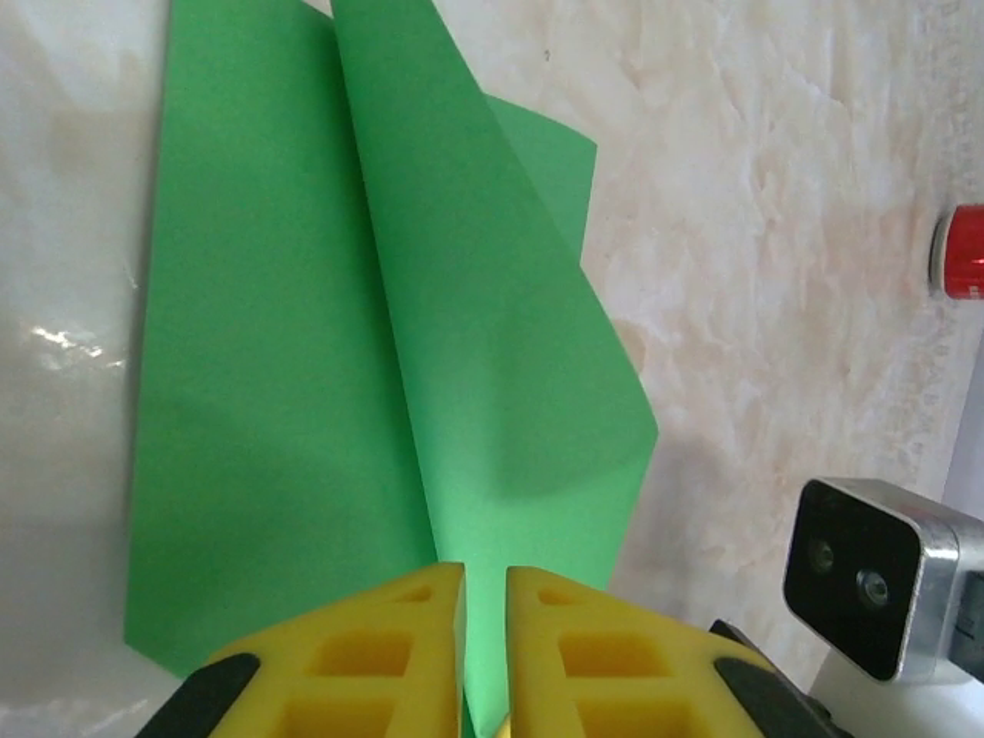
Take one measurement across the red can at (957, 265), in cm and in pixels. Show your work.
Real size ~ 6.3 cm
Edges: (957, 206), (957, 299)
Apparent size = 299 - 206 = 93 px
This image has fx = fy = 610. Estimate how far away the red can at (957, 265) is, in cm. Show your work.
Distance from the camera = focal length * real size / apparent size = 610 * 6.3 / 93 = 41.3 cm
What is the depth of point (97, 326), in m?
0.09
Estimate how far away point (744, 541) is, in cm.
25.7
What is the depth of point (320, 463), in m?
0.11
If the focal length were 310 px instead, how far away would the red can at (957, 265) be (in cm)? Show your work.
Distance from the camera = focal length * real size / apparent size = 310 * 6.3 / 93 = 21.0 cm
